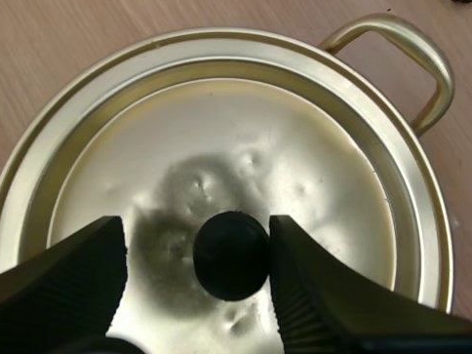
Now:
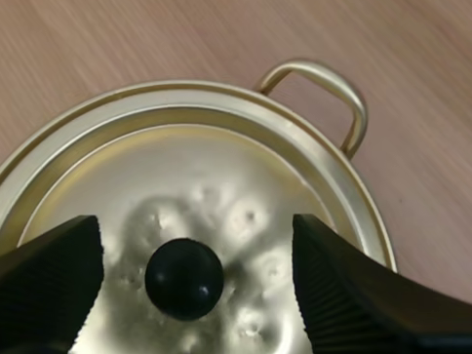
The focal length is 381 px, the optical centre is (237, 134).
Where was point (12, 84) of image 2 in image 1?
[50, 13]
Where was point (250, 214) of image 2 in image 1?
[300, 185]
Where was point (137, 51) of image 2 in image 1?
out of view
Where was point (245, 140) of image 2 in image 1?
[300, 101]
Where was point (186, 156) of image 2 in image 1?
[233, 115]
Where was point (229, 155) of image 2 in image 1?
[281, 117]
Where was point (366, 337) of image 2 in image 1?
on the gripper
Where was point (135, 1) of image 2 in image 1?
out of view
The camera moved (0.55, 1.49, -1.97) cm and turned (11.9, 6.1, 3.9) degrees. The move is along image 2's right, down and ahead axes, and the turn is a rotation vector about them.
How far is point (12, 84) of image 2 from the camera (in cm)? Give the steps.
Same point in image 1: (50, 13)
Lens distortion: small
Without the rotation = (50, 13) rotated by (-11.9, -6.1, -3.9) degrees = (0, 106)
Disparity in y = 106 - 84 = 22 px
Pixels from centre = 106 - 134 = -28 px
Depth = (focal length · move down - pixels from centre · move ahead) / disparity = (381 · 1.49 - (-28) · (-1.97)) / 22 = (567.69 - 55.16) / 22 = 512.53 / 22 = 23.3 cm
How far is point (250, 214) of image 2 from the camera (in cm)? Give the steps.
Same point in image 1: (300, 185)
Lens distortion: small
Without the rotation = (300, 185) rotated by (-11.9, -6.1, -3.9) degrees = (267, 265)
Disparity in y = 265 - 214 = 51 px
Pixels from centre = 265 - 134 = 131 px
Depth = (focal length · move down - pixels from centre · move ahead) / disparity = (381 · 1.49 - 131 · (-1.97)) / 51 = (567.69 - (-258.07)) / 51 = 825.76 / 51 = 16.2 cm
